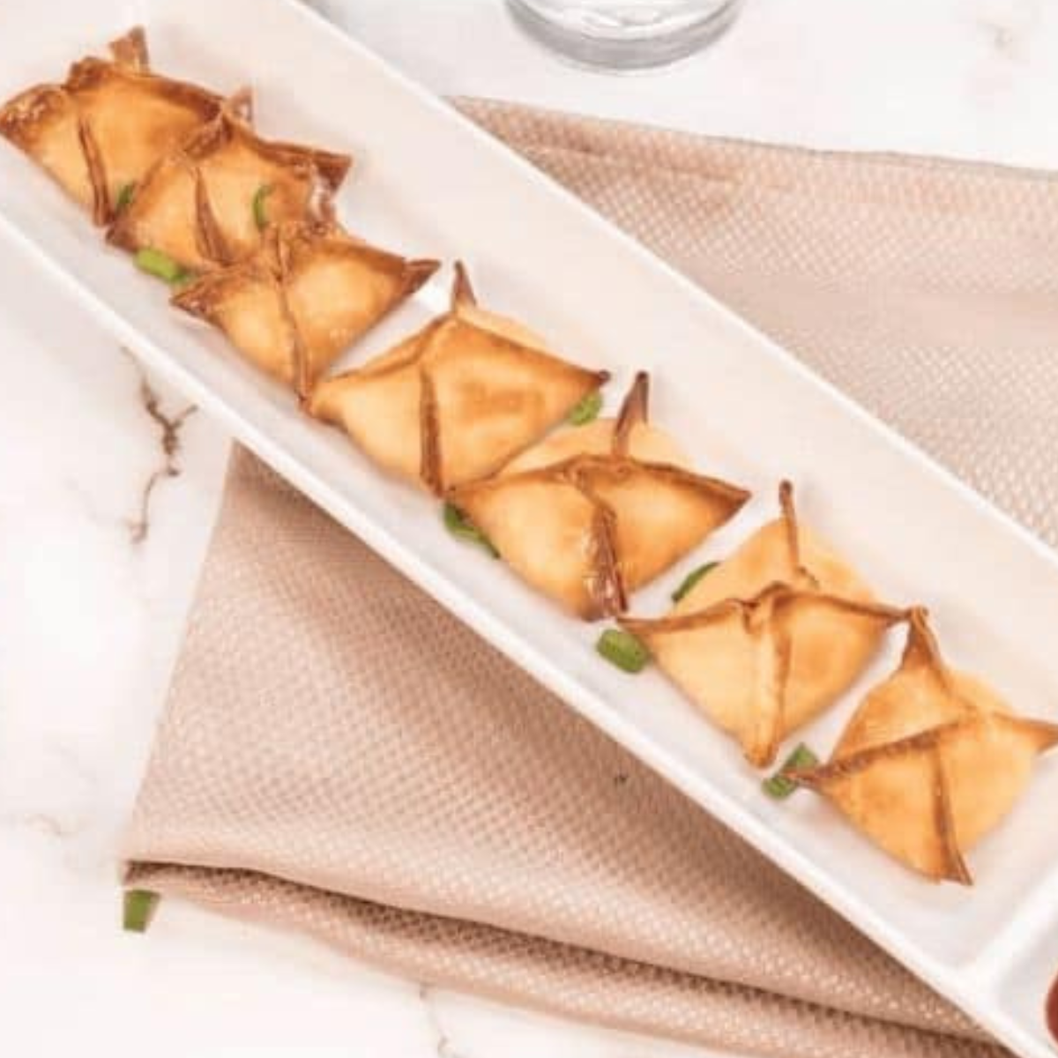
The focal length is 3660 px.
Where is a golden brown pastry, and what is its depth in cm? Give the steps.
Location: (599, 509)
Opposite edges: (482, 530), (747, 492)
Apparent size = √((747 - 482)² + (530 - 492)²) = 268 px
True size ≈ 5.3 cm
Depth = focal length × true size / apparent size = 3660 × 5.3 / 268 = 72.4 cm
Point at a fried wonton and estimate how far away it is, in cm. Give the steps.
Location: (455, 396)
Opposite edges: (311, 413), (605, 372)
Apparent size = √((605 - 311)² + (413 - 372)²) = 297 px
True size ≈ 6.1 cm
Depth = focal length × true size / apparent size = 3660 × 6.1 / 297 = 75.2 cm
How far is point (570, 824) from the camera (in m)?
0.706
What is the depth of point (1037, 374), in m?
0.757
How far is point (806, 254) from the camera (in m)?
0.791
